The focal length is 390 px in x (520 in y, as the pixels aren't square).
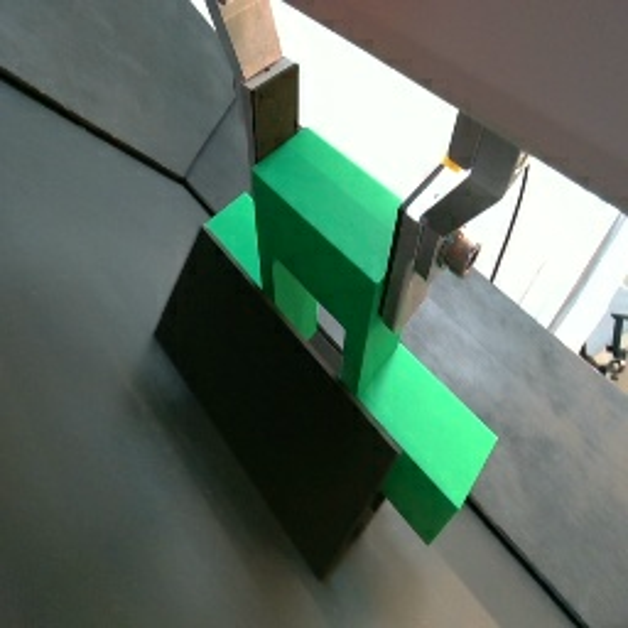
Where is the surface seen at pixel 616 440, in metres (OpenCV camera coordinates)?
(0.298, 0.089, 0.366)

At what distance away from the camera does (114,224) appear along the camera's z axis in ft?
0.863

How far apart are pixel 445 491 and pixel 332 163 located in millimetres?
104

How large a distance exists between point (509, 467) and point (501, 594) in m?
0.122

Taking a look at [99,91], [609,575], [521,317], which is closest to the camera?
[609,575]

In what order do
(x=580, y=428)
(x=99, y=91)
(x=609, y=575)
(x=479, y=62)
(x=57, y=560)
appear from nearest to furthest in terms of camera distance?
(x=479, y=62), (x=57, y=560), (x=609, y=575), (x=580, y=428), (x=99, y=91)

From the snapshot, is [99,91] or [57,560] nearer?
[57,560]

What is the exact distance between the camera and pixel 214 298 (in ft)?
0.583

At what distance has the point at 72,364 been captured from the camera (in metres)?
0.140

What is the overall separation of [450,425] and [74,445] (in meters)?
0.140

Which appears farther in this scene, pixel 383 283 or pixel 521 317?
pixel 521 317

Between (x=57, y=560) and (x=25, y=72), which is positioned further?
(x=25, y=72)

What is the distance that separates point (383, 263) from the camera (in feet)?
0.417

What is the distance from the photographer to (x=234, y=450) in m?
0.167

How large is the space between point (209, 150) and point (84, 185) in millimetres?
286

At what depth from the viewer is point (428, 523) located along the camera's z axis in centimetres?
16.2

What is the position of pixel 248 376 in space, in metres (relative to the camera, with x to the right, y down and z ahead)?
(-0.025, 0.019, 0.166)

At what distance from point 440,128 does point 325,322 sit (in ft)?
1.116

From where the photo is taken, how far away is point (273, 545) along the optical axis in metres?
0.143

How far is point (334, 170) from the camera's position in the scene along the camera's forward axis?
14.8 centimetres

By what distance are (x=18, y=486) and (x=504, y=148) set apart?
0.441 ft

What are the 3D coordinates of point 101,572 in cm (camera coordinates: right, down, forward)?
(-5.1, 4.8, 9.5)

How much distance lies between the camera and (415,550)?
0.699ft
